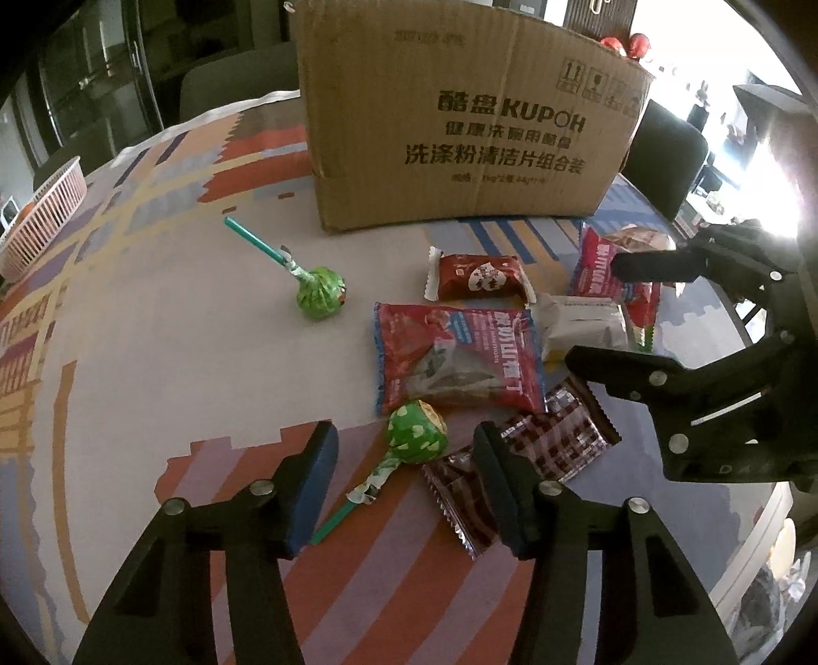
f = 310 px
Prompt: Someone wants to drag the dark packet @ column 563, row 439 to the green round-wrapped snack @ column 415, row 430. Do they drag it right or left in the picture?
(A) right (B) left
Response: B

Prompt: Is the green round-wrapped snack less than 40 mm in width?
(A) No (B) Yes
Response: B

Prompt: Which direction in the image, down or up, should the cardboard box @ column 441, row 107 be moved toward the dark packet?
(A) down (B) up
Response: A

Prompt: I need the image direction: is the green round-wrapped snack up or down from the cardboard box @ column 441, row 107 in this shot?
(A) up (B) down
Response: B

